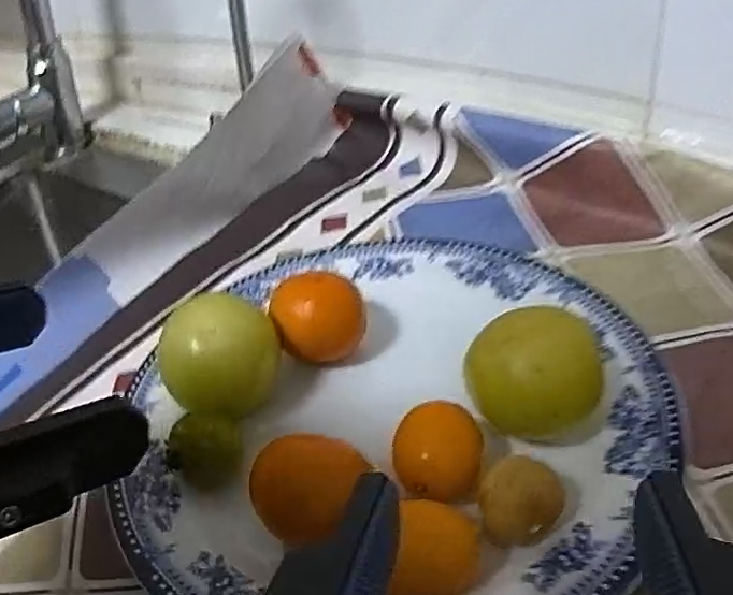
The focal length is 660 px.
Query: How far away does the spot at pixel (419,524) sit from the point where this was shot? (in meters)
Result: Approximately 0.183 meters.
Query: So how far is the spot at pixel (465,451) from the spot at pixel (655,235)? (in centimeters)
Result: Approximately 20.0 centimeters.
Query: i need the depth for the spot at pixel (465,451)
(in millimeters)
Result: Approximately 209 millimeters.
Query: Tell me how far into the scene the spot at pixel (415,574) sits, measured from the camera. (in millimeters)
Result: Approximately 178 millimeters.
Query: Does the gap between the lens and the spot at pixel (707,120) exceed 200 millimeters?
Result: Yes.
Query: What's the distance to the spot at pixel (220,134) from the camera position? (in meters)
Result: Approximately 0.374 meters.
